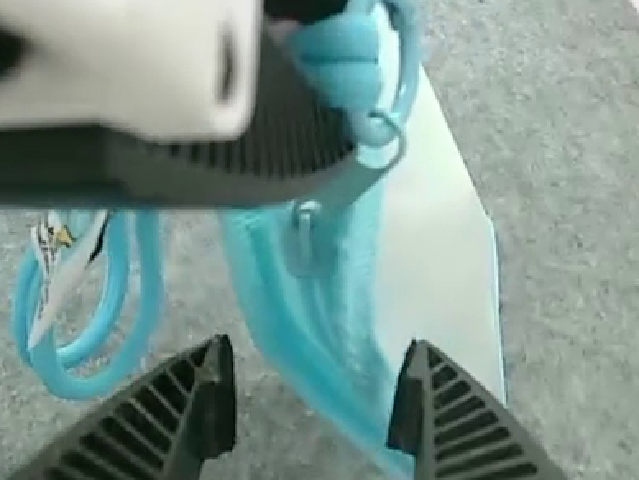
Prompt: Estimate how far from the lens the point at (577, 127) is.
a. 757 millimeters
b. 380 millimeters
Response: b

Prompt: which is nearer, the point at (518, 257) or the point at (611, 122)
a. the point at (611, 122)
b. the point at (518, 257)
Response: b

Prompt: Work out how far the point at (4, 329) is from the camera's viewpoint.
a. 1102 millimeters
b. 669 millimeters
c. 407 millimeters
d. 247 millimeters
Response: d

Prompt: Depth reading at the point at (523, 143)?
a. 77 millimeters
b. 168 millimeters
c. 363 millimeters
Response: c

